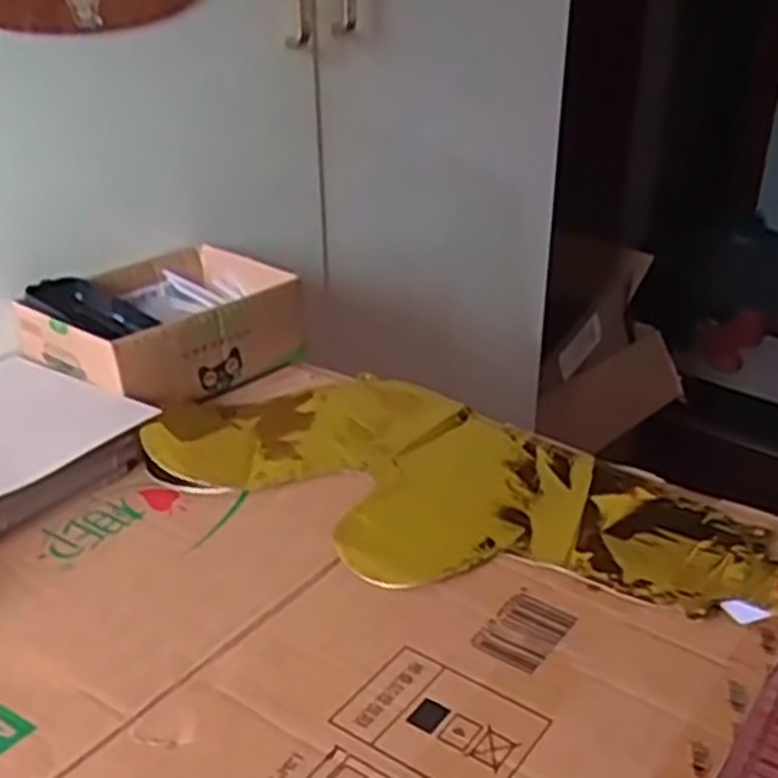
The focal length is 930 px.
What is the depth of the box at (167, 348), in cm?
73.8
